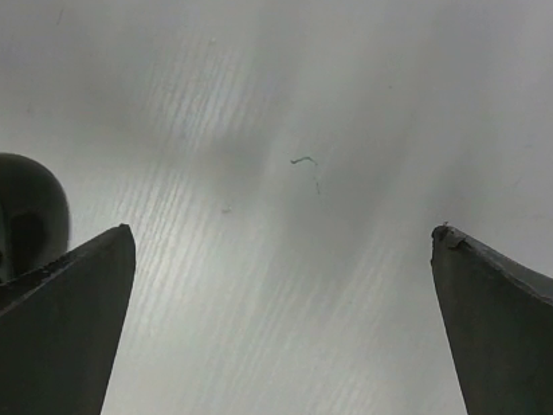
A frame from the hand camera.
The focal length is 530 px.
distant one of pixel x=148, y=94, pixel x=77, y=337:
pixel x=148, y=94
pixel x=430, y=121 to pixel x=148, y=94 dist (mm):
118
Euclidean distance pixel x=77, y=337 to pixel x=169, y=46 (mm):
142
